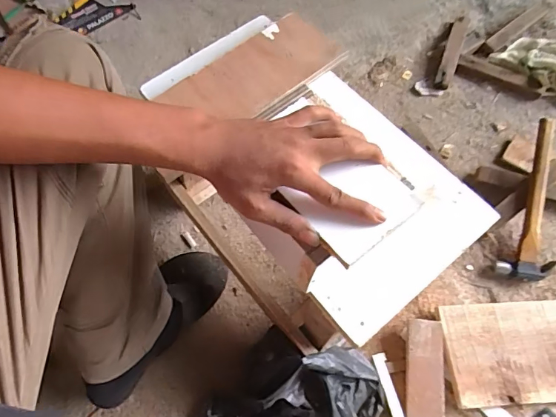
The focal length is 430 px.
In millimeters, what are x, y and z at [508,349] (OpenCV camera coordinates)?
(346, 213, 685)

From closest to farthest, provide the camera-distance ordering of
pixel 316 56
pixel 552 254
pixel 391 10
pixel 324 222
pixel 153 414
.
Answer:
pixel 324 222, pixel 316 56, pixel 153 414, pixel 552 254, pixel 391 10

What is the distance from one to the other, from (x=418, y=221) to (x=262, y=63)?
0.940 feet

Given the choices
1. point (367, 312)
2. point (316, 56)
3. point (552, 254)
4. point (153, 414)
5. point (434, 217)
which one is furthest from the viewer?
point (552, 254)

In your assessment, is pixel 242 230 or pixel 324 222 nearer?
pixel 324 222

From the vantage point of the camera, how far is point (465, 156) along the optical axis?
2.785ft

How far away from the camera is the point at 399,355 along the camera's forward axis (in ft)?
2.27

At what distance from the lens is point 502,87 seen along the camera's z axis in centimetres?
91.8

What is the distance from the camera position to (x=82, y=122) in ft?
1.00

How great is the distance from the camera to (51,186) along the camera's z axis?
351 mm

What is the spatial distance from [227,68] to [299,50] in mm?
101

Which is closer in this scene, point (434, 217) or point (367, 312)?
point (367, 312)

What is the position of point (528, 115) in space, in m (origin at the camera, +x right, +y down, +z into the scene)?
(0.499, -0.188, 0.890)

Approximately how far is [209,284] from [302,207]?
1.264 feet

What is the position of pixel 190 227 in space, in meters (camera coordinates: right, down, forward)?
(-0.159, 0.034, 0.769)

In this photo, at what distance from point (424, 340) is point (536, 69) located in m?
0.61

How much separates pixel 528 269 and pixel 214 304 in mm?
520

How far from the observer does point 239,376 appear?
633 mm

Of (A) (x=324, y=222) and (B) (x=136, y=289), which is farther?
(B) (x=136, y=289)

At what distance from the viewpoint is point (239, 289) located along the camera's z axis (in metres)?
0.73

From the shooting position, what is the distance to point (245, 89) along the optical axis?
0.57 meters

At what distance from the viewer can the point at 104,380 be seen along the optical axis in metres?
0.56

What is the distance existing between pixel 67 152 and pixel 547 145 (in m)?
0.76
